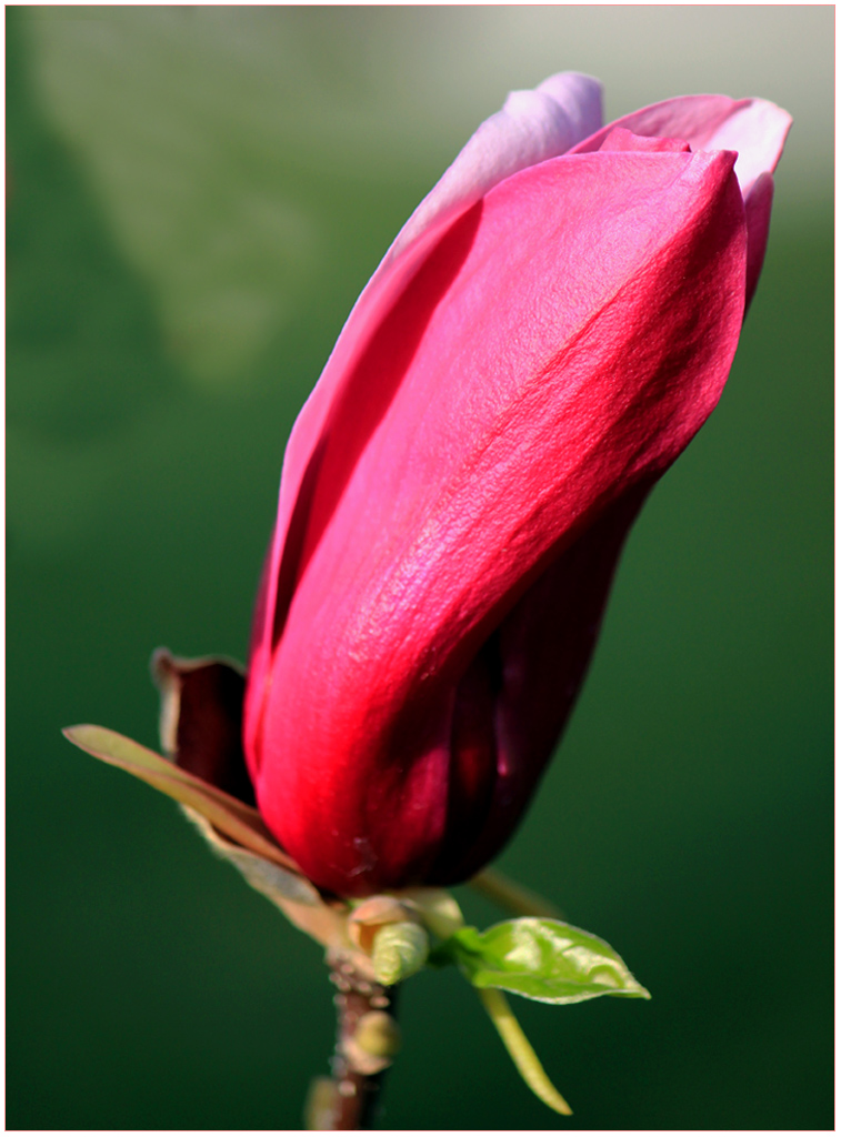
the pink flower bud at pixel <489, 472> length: 8.2cm
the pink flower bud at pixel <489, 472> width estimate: 3.3cm
